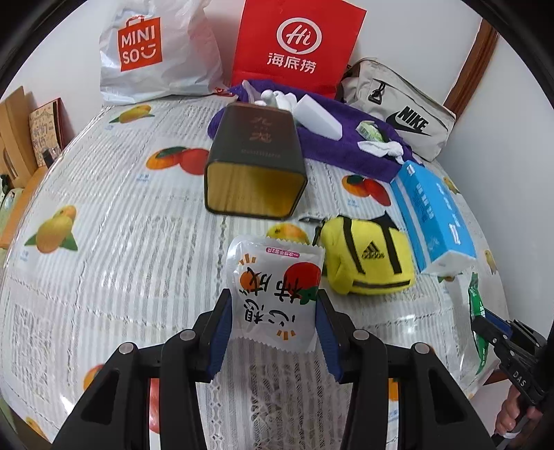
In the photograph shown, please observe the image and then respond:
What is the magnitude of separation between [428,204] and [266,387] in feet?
0.851

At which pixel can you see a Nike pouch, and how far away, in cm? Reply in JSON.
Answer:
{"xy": [401, 110], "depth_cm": 36.1}

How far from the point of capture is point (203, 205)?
0.193 m

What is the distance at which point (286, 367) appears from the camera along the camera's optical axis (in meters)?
0.133

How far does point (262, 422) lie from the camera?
107 mm

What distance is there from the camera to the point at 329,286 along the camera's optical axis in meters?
0.175

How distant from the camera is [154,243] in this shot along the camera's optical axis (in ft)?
0.527

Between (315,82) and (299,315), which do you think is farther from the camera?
(315,82)

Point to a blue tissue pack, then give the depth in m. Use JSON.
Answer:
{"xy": [433, 210], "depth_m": 0.199}

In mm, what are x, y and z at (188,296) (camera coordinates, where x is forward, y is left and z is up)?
(145, 63, -41)

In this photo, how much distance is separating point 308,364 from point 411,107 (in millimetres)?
554

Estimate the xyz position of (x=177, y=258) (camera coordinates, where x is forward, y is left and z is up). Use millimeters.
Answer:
(159, 77, -15)

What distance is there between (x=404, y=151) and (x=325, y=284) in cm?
34.2

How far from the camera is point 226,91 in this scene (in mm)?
349

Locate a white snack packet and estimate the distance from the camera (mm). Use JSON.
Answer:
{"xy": [274, 281], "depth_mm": 112}

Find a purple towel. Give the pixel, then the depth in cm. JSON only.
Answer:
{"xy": [346, 145], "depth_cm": 25.3}

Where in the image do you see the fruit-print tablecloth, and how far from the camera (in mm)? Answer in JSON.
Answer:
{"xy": [122, 224], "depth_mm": 161}

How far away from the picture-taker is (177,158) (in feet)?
0.720

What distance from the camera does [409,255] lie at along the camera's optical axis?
7.34 inches

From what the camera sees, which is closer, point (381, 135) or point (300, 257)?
point (300, 257)

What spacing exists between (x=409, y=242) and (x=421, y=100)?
414 mm

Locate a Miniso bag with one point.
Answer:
(152,52)

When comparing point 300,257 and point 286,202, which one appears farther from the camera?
point 286,202
